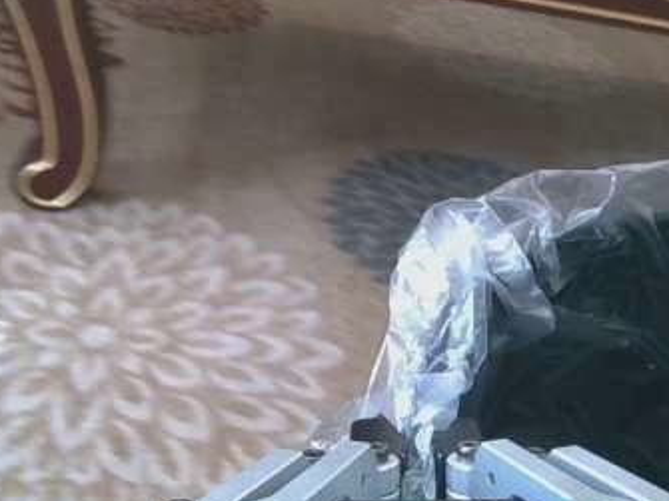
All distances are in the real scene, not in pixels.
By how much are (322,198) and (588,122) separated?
56.7 centimetres

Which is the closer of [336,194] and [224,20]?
[336,194]

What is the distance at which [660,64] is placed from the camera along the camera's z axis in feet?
5.249

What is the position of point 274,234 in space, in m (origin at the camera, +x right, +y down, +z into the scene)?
(-0.069, -0.018, 0.913)

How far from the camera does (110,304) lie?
2.542 feet

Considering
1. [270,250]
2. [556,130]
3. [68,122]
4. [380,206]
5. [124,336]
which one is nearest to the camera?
[124,336]

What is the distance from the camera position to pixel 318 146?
108.6 cm

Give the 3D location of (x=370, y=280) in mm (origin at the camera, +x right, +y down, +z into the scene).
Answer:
(40, 34, 880)

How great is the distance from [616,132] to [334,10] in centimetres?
57.6

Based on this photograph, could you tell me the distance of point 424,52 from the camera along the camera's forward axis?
1.423 m

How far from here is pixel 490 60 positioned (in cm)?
144.8

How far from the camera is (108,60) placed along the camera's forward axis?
3.831 feet

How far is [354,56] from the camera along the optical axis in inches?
53.14

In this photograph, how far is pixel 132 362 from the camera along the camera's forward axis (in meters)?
0.719

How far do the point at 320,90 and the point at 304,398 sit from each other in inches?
24.69

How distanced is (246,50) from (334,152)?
1.027 feet

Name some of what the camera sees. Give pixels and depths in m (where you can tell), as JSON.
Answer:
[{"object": "curved table leg", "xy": [60, 62], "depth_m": 0.774}, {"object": "clear bag", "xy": [440, 290]}]

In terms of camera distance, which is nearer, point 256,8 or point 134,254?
point 134,254
